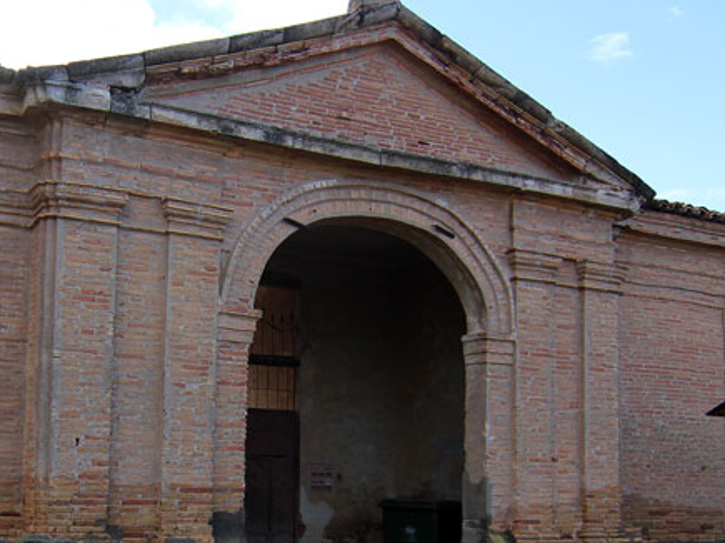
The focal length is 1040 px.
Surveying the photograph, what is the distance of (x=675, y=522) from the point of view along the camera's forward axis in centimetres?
1321

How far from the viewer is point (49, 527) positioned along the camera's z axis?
810 cm

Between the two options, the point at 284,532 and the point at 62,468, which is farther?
the point at 284,532

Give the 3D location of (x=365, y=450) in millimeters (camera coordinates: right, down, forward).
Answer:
(34, 2403, 14038)

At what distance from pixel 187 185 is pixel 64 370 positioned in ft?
6.65

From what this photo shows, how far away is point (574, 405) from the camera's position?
1158cm

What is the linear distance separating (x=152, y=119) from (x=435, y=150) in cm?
332

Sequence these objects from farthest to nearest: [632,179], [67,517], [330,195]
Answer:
[632,179] > [330,195] > [67,517]

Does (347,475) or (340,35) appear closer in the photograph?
(340,35)

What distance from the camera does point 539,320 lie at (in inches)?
450

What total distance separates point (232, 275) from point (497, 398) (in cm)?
327

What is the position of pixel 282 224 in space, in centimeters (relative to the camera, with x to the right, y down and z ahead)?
(-76, -45, 987)

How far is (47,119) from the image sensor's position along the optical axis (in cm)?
879

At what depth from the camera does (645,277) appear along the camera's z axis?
44.5ft

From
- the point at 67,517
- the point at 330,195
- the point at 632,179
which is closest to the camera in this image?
the point at 67,517

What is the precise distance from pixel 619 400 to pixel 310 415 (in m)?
3.79

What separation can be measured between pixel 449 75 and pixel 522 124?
3.38 feet

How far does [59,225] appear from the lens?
27.9ft

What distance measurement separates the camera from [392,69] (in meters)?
10.9

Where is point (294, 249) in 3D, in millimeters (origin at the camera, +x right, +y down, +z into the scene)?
(-905, -295, 13699)

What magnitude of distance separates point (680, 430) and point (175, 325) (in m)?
7.32

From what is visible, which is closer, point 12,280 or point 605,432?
point 12,280

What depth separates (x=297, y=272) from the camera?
45.7 ft
